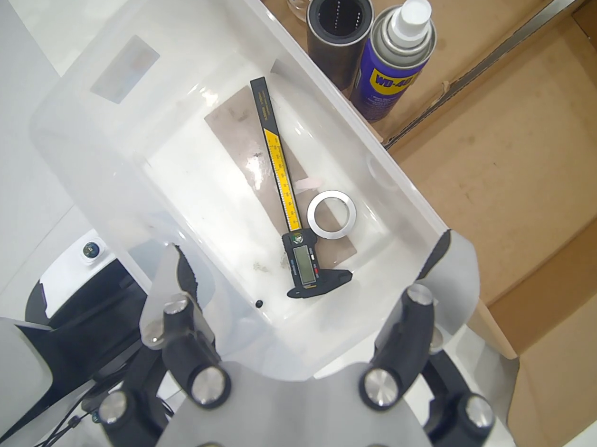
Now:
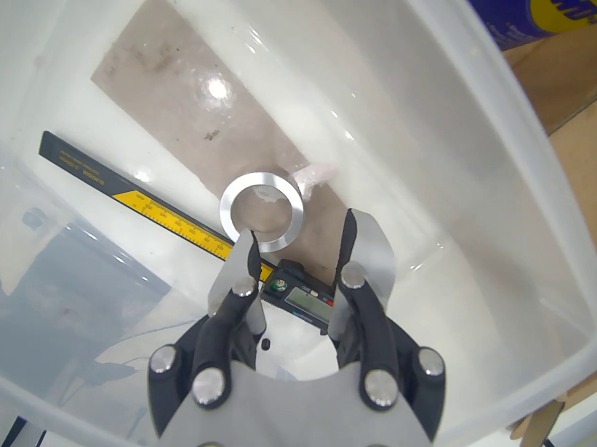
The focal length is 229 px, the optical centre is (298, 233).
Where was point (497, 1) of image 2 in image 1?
[361, 88]
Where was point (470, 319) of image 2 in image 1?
hidden
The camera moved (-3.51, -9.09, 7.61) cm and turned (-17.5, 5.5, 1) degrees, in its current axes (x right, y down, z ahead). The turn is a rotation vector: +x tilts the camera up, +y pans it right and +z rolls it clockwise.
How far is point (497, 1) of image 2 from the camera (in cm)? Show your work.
Same point in image 1: (361, 88)
Lens distortion: too large to triangulate
Depth ≈ 6.7 cm
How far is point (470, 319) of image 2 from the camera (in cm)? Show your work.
Same point in image 1: hidden, so can't triangulate
Depth ≈ 18.9 cm
